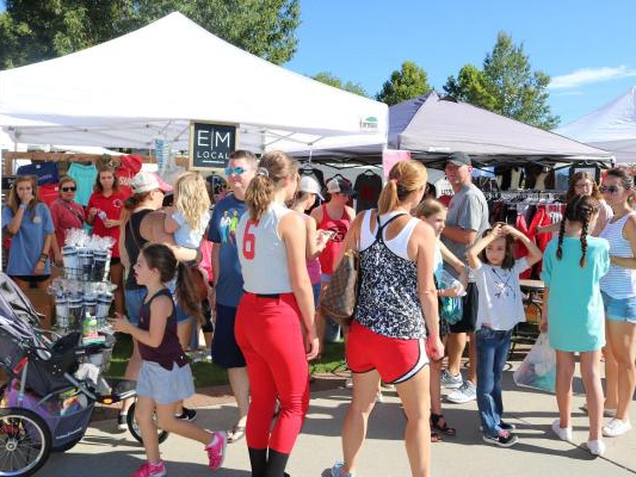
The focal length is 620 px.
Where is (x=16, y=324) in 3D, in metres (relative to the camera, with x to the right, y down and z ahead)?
(-1.75, 0.50, 3.60)

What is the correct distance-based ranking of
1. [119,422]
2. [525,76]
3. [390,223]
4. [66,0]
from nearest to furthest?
[390,223]
[119,422]
[66,0]
[525,76]

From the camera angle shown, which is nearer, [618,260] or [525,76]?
[618,260]

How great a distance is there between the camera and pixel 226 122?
212 inches

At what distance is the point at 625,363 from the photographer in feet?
14.1

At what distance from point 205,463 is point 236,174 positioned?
5.81 ft

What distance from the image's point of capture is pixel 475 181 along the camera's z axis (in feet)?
37.5

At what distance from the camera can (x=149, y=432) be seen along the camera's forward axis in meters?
3.40

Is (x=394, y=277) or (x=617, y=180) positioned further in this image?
(x=617, y=180)

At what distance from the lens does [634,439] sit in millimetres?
4289

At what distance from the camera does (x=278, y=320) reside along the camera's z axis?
2.99m

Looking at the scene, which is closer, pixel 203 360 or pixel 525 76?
pixel 203 360

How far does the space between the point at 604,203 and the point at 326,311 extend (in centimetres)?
371

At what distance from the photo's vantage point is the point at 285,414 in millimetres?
3055

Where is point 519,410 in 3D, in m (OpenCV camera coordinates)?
(1.60, 1.37, 4.88)

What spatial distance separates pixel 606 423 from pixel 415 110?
198 inches

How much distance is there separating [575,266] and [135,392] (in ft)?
9.46

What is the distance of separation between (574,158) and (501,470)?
552 centimetres

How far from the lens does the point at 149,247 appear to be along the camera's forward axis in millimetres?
3542

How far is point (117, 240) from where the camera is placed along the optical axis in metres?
6.63

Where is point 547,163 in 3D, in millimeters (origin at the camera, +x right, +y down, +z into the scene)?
(3300, -1074, 8873)

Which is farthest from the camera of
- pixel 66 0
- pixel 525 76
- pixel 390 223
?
pixel 525 76

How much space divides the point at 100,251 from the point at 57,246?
2077mm
